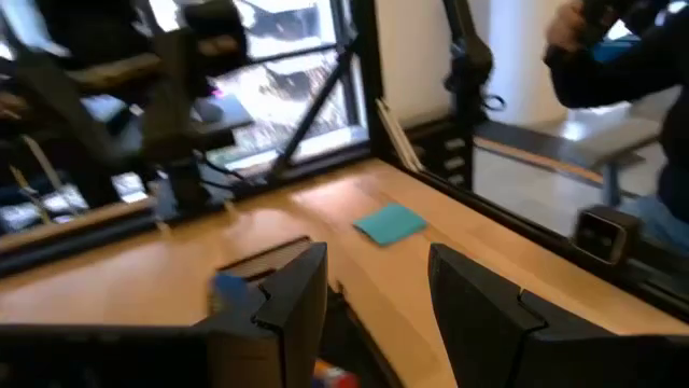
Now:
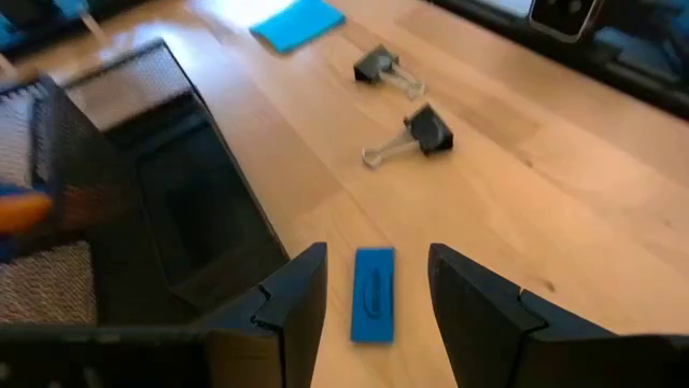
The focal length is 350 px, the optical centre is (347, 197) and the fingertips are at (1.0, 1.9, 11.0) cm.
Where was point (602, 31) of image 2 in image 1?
[631, 260]
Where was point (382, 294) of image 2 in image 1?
out of view
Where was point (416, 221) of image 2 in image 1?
out of view
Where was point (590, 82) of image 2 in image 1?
[625, 294]
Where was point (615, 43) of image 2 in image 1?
[644, 270]
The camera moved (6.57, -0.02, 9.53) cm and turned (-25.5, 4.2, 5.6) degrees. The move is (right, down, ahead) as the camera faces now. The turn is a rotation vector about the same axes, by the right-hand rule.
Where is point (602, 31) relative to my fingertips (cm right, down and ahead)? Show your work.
Match in image 1: (631, 260)
Lens distortion: too large to triangulate
Estimated depth ≈ 24.5 cm
Right of the camera ≈ 18.1 cm
Down from the camera ≈ -11.8 cm
Offset = (right, down, depth) - fingertips = (18.1, -11.8, 24.5) - (1.0, 1.9, 11.0) = (17.1, -13.7, 13.5) cm
Would the fingertips close on that exact spot? no
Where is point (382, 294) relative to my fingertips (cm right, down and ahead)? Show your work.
Match in image 1: out of view, so can't triangulate
Estimated depth ≈ 16.2 cm
Right of the camera = (x - centre x) * depth / focal length = (382 - 347) * 16.2 / 350 = 1.6 cm
Down from the camera = (y - centre y) * depth / focal length = (294 - 197) * 16.2 / 350 = 4.5 cm
Offset = (right, down, depth) - fingertips = (1.6, 4.5, 16.2) - (1.0, 1.9, 11.0) = (0.6, 2.6, 5.2) cm
Would the fingertips close on that exact spot? no
